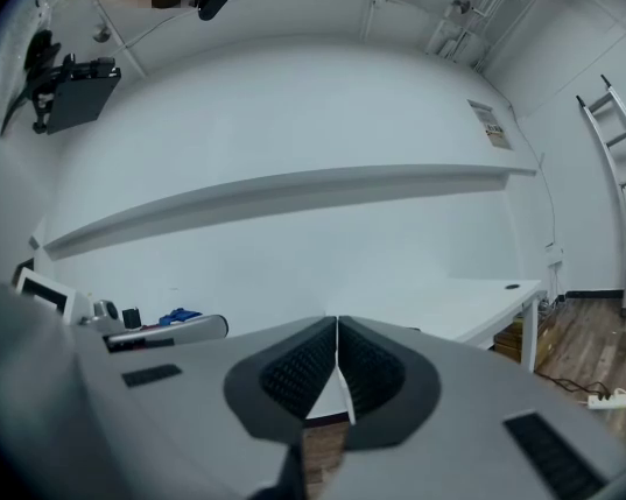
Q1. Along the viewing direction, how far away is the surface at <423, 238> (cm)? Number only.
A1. 98.4

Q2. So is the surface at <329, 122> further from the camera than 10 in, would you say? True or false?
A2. true

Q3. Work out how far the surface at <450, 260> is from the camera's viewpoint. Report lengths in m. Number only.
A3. 0.980

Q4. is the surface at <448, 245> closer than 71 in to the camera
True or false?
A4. true

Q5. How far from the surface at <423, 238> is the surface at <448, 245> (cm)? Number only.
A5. 21.3

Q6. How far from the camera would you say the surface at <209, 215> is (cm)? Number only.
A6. 94.7

